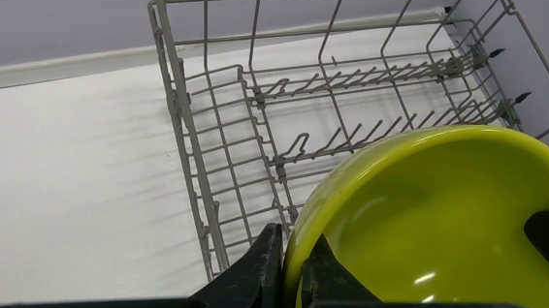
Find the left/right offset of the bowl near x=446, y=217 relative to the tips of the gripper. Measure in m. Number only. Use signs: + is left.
-0.064
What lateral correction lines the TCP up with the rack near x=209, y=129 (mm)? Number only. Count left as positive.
+132
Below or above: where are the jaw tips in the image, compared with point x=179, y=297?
above
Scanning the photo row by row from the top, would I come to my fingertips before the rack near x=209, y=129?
no
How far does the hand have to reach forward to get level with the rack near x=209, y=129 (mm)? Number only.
302
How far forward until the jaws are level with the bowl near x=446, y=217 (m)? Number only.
0.014
